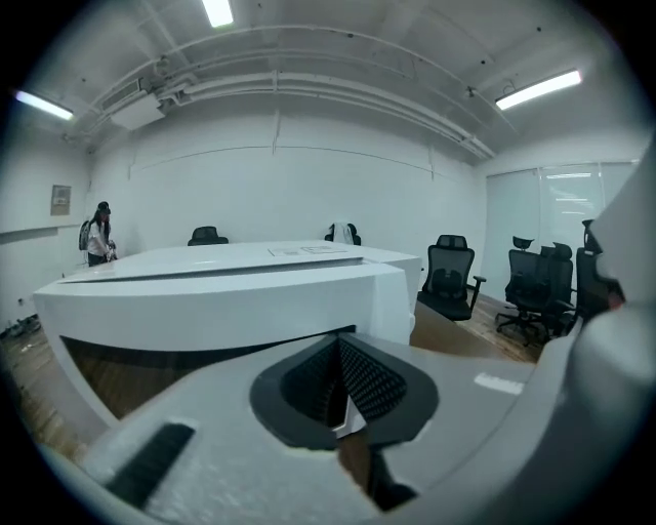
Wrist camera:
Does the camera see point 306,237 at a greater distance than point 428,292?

yes

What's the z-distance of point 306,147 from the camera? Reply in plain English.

Depth: 5.7 ft.

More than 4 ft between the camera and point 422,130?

yes

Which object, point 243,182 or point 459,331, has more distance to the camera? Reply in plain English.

Point 243,182 is the more distant one.

